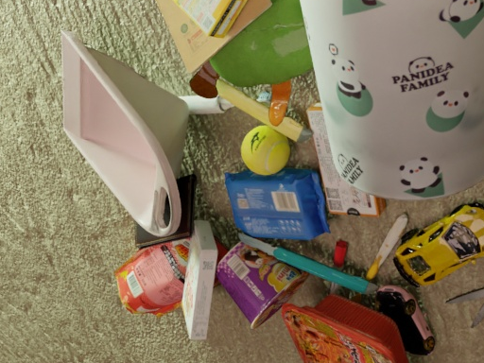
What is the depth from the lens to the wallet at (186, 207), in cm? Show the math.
Edges: (197, 180), (135, 245)
Physical size across the line of sight ≈ 13.5 cm
Size in pixels = √((197 - 135)² + (245 - 180)²) = 90 px
Focal length ≈ 870 px
Distance from the camera = focal length × physical size / size in pixels = 870 × 13.5 / 90 = 130.5 cm
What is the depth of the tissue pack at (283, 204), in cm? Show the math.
Edges: (230, 204), (326, 204)
Physical size across the line of sight ≈ 13.1 cm
Size in pixels = 326 - 230 = 96 px
Distance from the camera = focal length × physical size / size in pixels = 870 × 13.1 / 96 = 118.7 cm
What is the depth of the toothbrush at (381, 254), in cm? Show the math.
Edges: (407, 214), (357, 301)
Physical size across the line of sight ≈ 13.6 cm
Size in pixels = √((407 - 357)² + (301 - 214)²) = 100 px
Distance from the camera = focal length × physical size / size in pixels = 870 × 13.6 / 100 = 118.3 cm
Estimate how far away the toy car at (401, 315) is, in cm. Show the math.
Edges: (382, 285), (429, 354)
Physical size across the line of sight ≈ 11.2 cm
Size in pixels = √((429 - 382)² + (354 - 285)²) = 83 px
Distance from the camera = focal length × physical size / size in pixels = 870 × 11.2 / 83 = 117.4 cm
